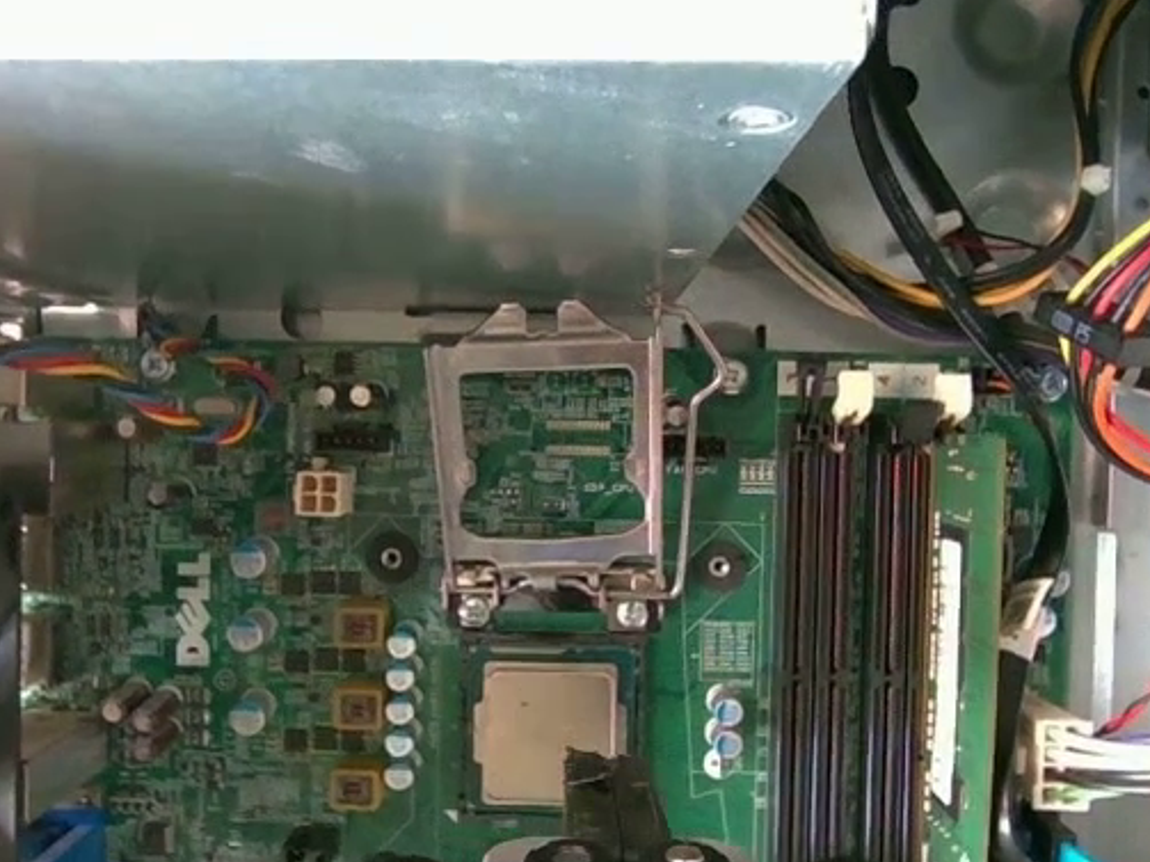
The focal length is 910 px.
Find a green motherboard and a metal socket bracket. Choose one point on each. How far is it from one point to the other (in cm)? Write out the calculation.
Green motherboard: pixel (337, 728), depth: about 20.9 cm
Metal socket bracket: pixel (616, 568), depth: about 20.7 cm
Difference across the image: about 7.4 cm
Depth difference = 20.9 - 20.7 = 0.2 cm
Straight-line distance = sqrt(difference across the image^2 + depth difference^2) = sqrt(7.4^2 + 0.2^2) = 7.4 cm
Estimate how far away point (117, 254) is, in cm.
15.4
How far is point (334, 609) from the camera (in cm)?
20.5
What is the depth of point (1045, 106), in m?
0.219
